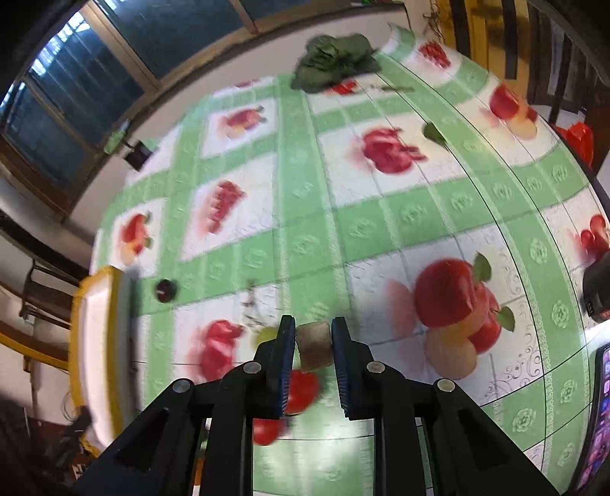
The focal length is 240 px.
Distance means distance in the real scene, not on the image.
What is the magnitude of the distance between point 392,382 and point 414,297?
105 millimetres

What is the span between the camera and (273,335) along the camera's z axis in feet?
0.53

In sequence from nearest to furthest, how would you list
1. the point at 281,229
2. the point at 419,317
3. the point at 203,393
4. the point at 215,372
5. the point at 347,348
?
the point at 203,393 < the point at 347,348 < the point at 419,317 < the point at 215,372 < the point at 281,229

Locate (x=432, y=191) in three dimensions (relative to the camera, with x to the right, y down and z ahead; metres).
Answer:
(0.114, -0.066, 0.192)

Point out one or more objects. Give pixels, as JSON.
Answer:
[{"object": "phone", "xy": [599, 416]}]

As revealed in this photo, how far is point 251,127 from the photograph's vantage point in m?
0.35

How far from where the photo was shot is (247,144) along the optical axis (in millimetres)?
334

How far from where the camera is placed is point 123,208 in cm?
33.3

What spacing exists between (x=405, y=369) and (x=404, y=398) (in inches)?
3.72

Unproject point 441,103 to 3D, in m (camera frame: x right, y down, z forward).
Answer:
(0.186, -0.227, 0.240)

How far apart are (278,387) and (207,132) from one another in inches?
17.71

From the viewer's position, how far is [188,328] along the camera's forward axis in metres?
0.22

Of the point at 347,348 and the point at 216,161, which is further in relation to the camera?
the point at 216,161

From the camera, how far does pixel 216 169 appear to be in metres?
0.33

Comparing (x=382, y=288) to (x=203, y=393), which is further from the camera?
(x=382, y=288)

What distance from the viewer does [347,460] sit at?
0.410 feet

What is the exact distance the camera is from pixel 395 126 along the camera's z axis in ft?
0.80
